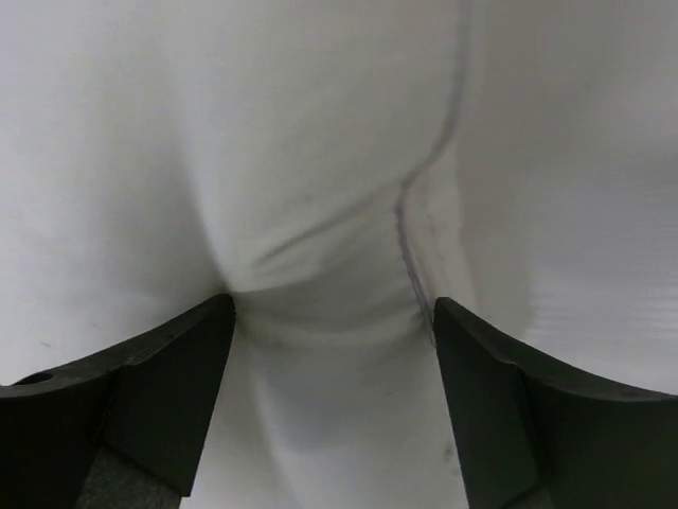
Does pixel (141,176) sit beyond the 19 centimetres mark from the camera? No.
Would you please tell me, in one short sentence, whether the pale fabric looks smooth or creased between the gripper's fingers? The fabric is creased between the gripper's fingers.
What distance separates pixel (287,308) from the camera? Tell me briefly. 14.7 centimetres.
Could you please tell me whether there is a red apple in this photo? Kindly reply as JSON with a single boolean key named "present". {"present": false}
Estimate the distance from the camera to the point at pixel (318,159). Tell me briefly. Around 12.8 centimetres.
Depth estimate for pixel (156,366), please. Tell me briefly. It's about 9.1 centimetres away.
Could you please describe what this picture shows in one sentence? A close-up view shows two dark gripper fingers on either side of a soft, whitish fabric item with a thin dark line running along it.
